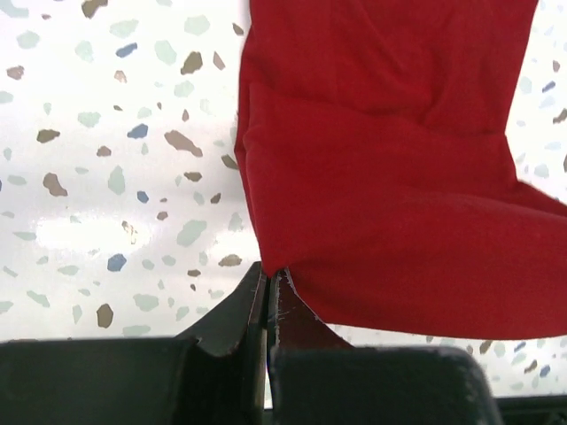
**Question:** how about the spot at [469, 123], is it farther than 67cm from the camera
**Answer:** no

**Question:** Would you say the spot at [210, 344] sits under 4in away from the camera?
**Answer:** yes

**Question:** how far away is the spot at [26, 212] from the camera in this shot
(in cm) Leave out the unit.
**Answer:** 25.1

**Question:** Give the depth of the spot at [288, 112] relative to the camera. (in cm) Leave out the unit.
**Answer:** 26.4

